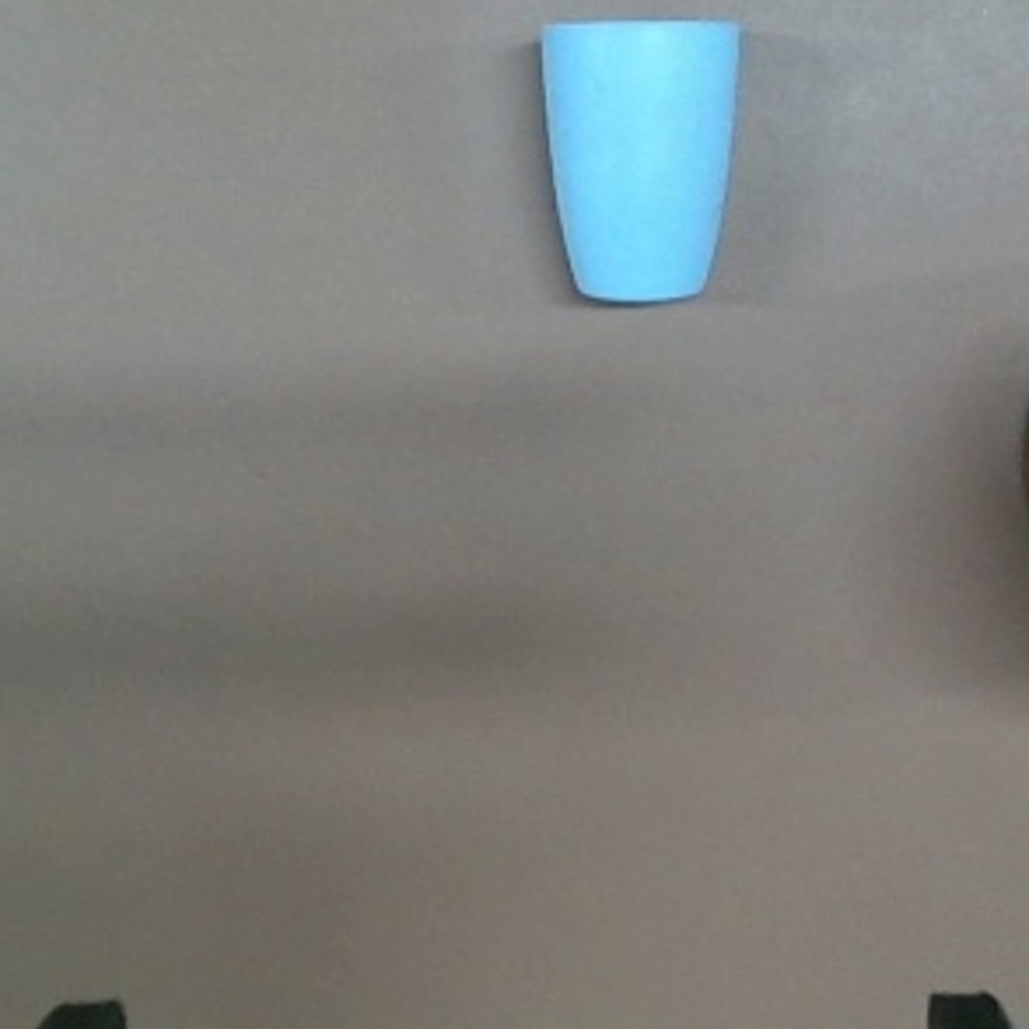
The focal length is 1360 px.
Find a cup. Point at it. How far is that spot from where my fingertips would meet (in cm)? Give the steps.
Where the fingertips would meet: pixel (531, 1016), depth: about 16.4 cm
Cup: pixel (638, 96), depth: about 50.1 cm
Forward = object depth - fingertip depth = 50.1 - 16.4 = 33.7 cm
Right of the fingertips: about 1.7 cm
Down from the fingertips: about -21.8 cm
Distance = sqrt(forward^2 + right^2 + down^2) = sqrt(33.7^2 + 1.7^2 + (-21.8)^2) = 40.2 cm
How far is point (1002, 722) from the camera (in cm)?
62.7
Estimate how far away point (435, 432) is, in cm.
60.7
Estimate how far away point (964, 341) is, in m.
0.586
